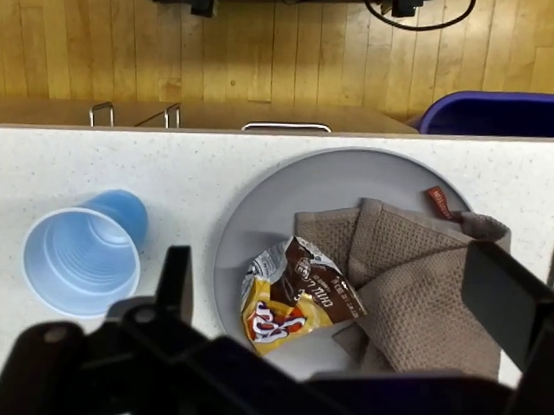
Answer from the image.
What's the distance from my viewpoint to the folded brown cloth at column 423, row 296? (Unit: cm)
44.5 cm.
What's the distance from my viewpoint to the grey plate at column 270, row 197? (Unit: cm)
I'd say 47.9 cm.
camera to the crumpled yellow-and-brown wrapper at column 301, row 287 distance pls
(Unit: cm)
Its depth is about 45.0 cm.
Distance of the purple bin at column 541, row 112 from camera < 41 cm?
no
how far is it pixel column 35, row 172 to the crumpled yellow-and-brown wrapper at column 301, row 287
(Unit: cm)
Looks like 27.7 cm.
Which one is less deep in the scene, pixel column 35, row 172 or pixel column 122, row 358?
pixel column 122, row 358
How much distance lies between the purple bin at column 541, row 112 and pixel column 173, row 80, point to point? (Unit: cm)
Roughly 82.7 cm in a straight line.
